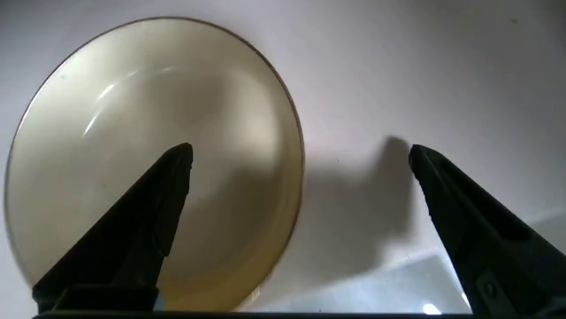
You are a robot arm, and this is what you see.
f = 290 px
Estimate how far from the lens the surface at x=487, y=170 is.
Answer:
14.3 centimeters
